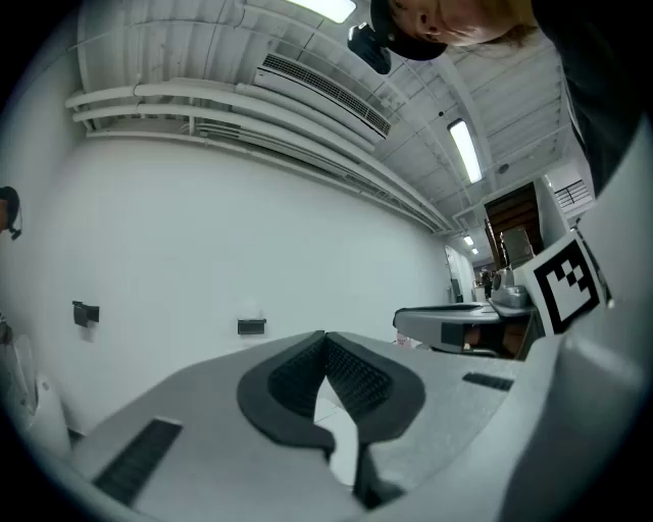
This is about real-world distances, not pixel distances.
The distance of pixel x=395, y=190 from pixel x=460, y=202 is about 1.76 meters.
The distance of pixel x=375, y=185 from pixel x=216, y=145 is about 1.71 meters.
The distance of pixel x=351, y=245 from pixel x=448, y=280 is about 2.96 meters.
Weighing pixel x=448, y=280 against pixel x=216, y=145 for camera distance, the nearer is pixel x=216, y=145.
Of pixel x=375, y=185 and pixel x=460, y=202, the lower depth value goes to pixel x=375, y=185.
